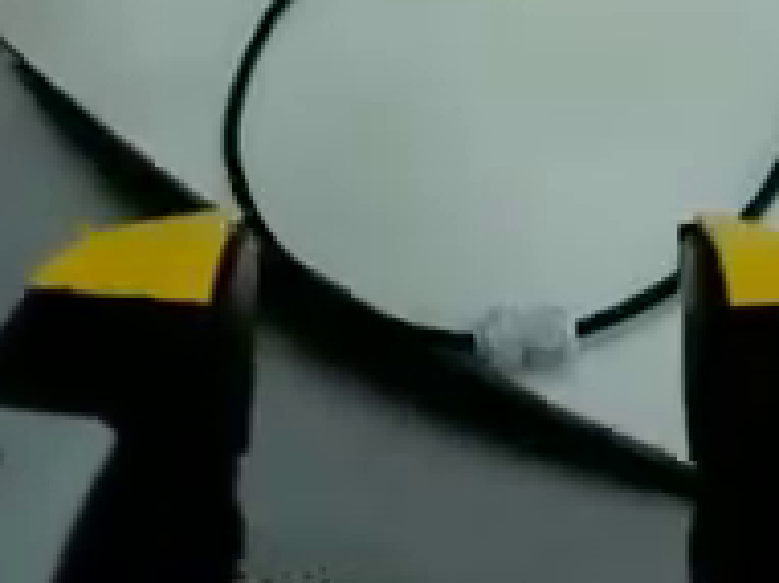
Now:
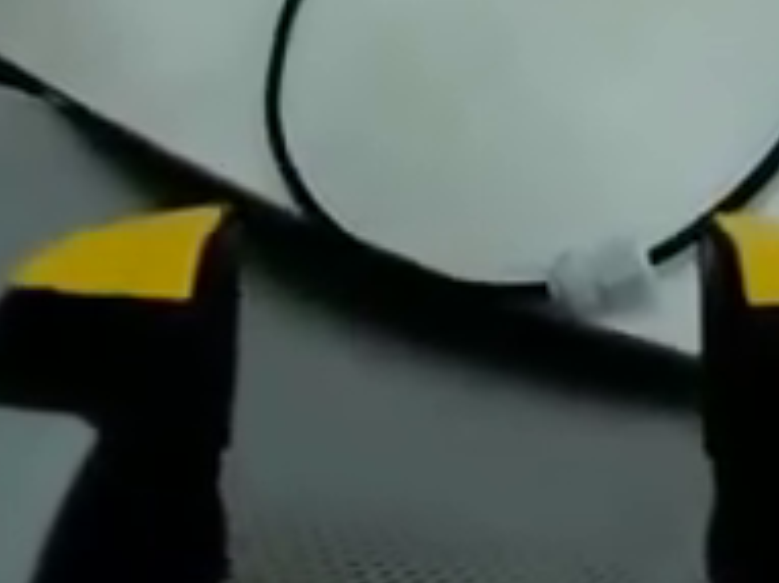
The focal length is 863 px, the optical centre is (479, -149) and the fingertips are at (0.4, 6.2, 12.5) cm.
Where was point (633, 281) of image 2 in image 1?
[557, 350]
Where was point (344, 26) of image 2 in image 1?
[316, 58]
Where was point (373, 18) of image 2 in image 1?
[346, 56]
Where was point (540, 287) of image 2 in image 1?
[467, 338]
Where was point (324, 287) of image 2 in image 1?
[272, 307]
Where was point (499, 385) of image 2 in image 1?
[422, 427]
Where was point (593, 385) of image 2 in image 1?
[510, 443]
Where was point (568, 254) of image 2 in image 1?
[499, 312]
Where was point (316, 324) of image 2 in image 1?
[266, 342]
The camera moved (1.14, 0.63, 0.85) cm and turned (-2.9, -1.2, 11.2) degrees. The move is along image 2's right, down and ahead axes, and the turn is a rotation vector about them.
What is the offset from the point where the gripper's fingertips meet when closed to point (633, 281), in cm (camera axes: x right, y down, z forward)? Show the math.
In image 1: (557, 350)
Lens distortion: too large to triangulate
Depth ~ 24.7 cm
Right of the camera ~ 4.9 cm
Down from the camera ~ 13.7 cm
Offset = (right, down, depth) - fingertips = (4.9, 13.7, 24.7) - (0.4, 6.2, 12.5) = (4.5, 7.5, 12.2) cm
Between the fingers? no
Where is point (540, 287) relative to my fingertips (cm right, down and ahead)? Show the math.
In image 1: (467, 338)
Lens distortion: too large to triangulate
Depth ~ 25.5 cm
Right of the camera ~ 2.0 cm
Down from the camera ~ 14.2 cm
Offset = (right, down, depth) - fingertips = (2.0, 14.2, 25.5) - (0.4, 6.2, 12.5) = (1.6, 8.0, 13.0) cm
Between the fingers? no
